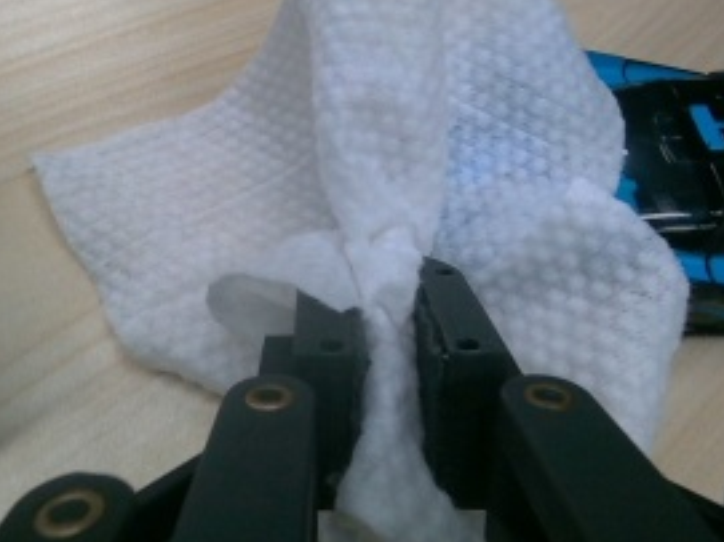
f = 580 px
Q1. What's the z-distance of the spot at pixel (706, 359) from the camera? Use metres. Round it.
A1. 0.14 metres.

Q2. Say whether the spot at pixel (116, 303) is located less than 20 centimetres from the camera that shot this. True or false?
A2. True.

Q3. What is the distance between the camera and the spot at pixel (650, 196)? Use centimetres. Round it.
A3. 12 centimetres.

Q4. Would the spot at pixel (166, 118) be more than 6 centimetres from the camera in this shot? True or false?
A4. True.

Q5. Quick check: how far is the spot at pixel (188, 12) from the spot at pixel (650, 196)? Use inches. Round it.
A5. 5 inches.

